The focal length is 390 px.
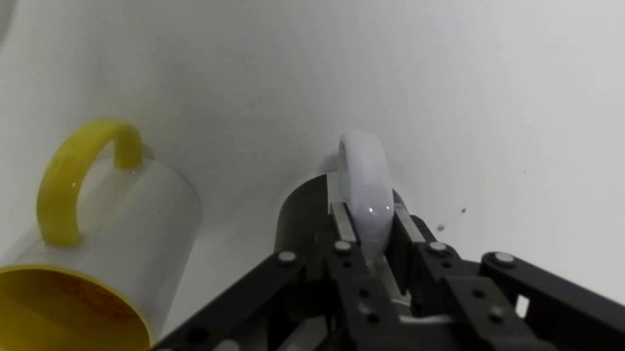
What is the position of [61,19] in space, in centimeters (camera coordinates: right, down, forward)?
(-12.5, -7.8, 18.7)

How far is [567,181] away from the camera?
0.24 metres

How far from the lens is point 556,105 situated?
8.56 inches

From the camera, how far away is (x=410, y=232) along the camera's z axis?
0.465 ft

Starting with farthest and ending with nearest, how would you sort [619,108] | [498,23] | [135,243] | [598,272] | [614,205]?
1. [598,272]
2. [614,205]
3. [619,108]
4. [498,23]
5. [135,243]

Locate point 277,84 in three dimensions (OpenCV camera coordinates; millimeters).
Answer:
(-19, -49, 207)

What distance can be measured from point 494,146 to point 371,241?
0.12 metres

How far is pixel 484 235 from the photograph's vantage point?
0.865 feet

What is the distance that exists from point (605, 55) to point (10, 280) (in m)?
0.31

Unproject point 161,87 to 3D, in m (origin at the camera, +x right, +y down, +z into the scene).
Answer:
(-0.082, -0.048, 0.206)

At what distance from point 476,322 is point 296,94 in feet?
0.50

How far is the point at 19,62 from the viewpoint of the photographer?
198 millimetres

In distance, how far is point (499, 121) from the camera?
0.22m

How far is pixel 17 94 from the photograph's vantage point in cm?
20.6

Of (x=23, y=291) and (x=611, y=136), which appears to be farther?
(x=611, y=136)

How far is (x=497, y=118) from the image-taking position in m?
0.22

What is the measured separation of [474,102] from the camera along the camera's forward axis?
8.48 inches

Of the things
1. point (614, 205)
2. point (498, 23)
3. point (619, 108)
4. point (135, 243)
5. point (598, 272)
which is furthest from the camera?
point (598, 272)

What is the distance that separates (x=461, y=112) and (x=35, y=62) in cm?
23.1

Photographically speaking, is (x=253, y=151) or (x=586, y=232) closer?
(x=253, y=151)

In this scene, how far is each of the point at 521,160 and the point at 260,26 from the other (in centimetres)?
16.8

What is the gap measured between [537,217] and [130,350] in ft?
0.84

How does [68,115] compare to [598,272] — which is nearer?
[68,115]
